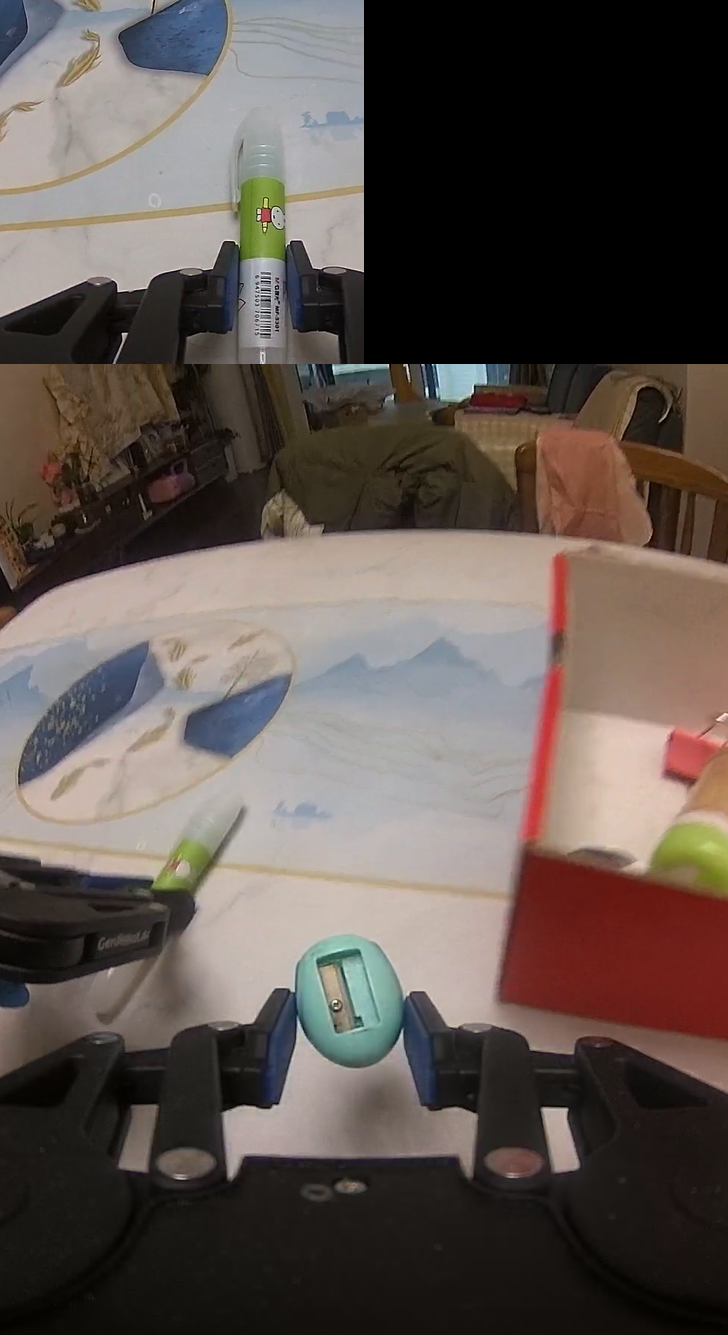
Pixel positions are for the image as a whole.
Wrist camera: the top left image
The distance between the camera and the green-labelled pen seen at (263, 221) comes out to 152mm.
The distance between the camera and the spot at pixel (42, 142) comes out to 220mm.
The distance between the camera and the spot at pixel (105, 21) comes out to 267mm.
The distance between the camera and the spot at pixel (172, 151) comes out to 206mm.
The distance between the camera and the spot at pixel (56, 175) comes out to 208mm.
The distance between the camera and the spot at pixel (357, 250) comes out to 169mm.
